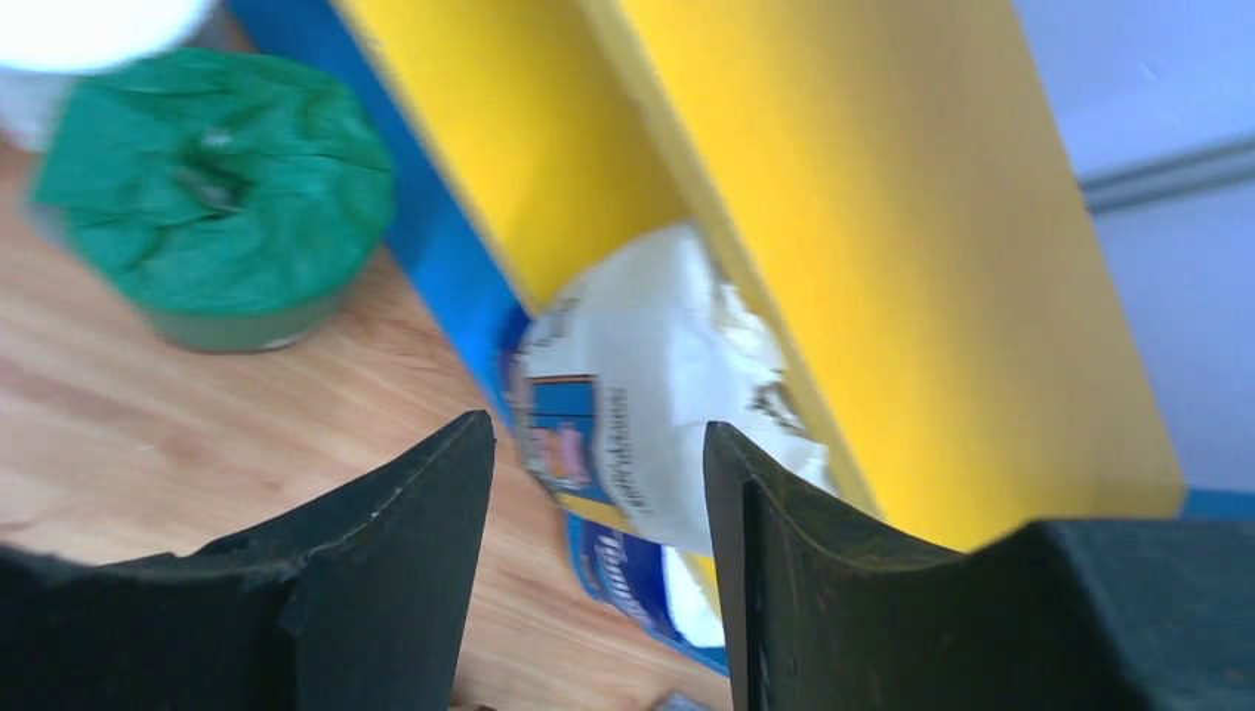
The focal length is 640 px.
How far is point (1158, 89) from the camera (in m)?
0.459
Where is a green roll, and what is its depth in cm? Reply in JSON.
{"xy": [215, 181], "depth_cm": 23.9}
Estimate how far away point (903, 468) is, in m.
0.207
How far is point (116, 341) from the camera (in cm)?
31.5
